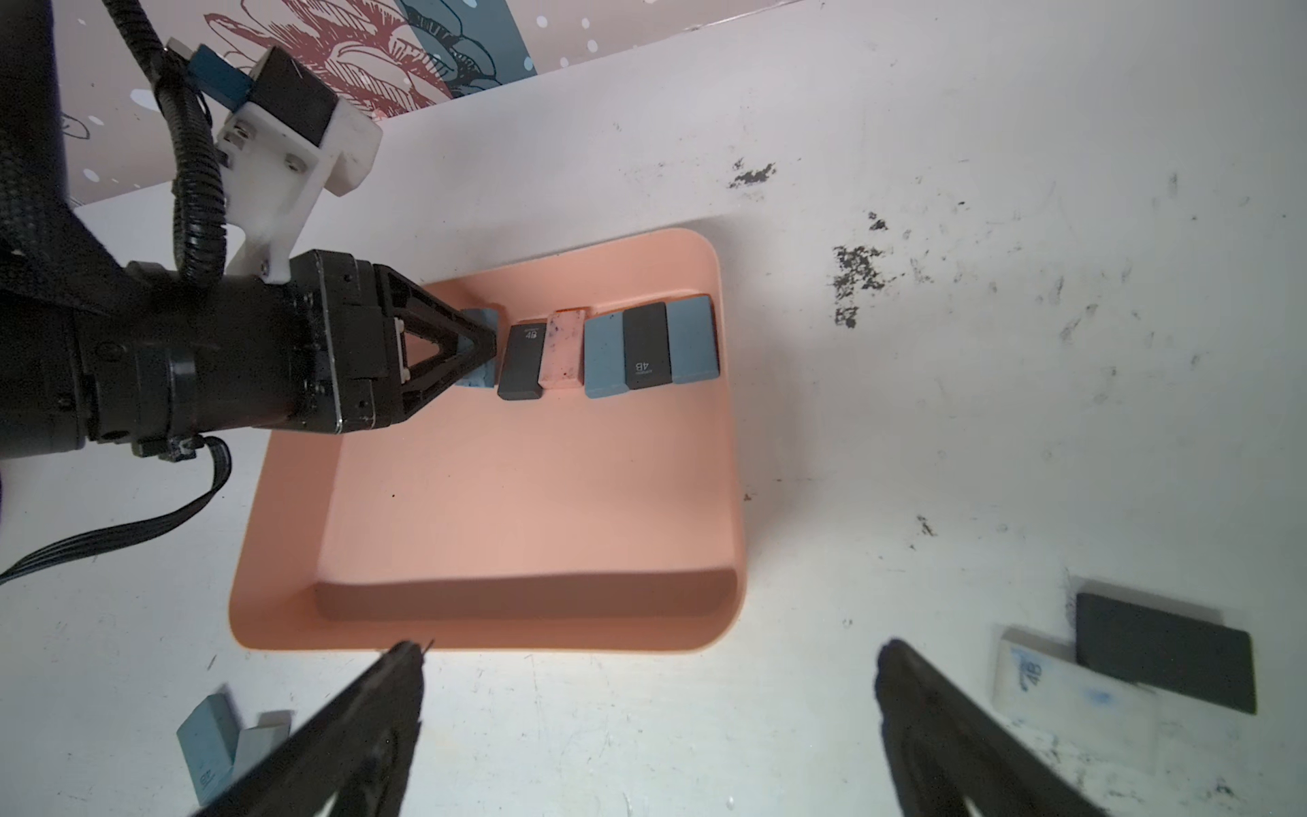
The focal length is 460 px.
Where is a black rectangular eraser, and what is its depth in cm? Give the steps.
Position in the image: (1141, 645)
Opposite edges: (1157, 687), (1176, 615)
Apparent span = √((1176 - 1157)² + (687 - 615)²) = 74 px
Actual span ≈ 2.5 cm
Depth = focal length · actual span / apparent span = 460 · 2.5 / 74 = 15.5 cm
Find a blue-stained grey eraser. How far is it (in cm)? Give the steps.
Position in the image: (691, 333)
Opposite edges: (687, 299), (696, 380)
Apparent span = √((696 - 687)² + (380 - 299)²) = 81 px
Actual span ≈ 4.6 cm
Depth = focal length · actual span / apparent span = 460 · 4.6 / 81 = 26.1 cm
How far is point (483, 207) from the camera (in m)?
0.345
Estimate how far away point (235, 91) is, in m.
0.176
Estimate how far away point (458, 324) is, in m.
0.242
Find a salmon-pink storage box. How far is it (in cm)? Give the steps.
Position in the image: (542, 523)
Opposite edges: (271, 439), (734, 439)
Apparent span = 734 - 271 = 463 px
Actual span ≈ 27.1 cm
Depth = focal length · actual span / apparent span = 460 · 27.1 / 463 = 26.9 cm
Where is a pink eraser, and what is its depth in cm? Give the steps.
Position in the image: (565, 335)
Opposite edges: (560, 388), (565, 310)
Apparent span = √((565 - 560)² + (388 - 310)²) = 78 px
Actual span ≈ 4.7 cm
Depth = focal length · actual span / apparent span = 460 · 4.7 / 78 = 27.7 cm
